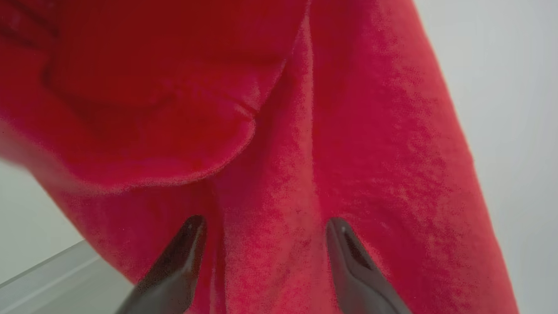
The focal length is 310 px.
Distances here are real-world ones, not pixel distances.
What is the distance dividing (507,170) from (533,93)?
0.112m

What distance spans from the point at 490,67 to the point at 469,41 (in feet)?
0.146

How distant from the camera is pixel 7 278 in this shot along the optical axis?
51.5 centimetres

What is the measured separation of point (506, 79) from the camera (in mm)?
419

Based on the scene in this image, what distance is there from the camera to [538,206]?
0.437 m

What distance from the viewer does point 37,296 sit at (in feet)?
1.791

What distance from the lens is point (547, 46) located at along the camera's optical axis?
0.381m

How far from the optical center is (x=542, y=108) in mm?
402

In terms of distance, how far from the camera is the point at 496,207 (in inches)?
18.74

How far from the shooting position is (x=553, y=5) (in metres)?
0.366

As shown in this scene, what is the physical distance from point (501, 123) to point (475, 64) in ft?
0.294

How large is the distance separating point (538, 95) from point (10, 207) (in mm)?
835

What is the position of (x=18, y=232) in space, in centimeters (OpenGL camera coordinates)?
(-48.9, -13.7, -52.6)

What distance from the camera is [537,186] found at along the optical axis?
1.416 feet

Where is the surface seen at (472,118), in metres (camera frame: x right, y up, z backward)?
(0.280, 0.056, -0.460)

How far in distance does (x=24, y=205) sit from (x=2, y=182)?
0.056 m

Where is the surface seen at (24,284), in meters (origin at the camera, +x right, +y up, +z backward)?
(-0.506, -0.248, -0.540)
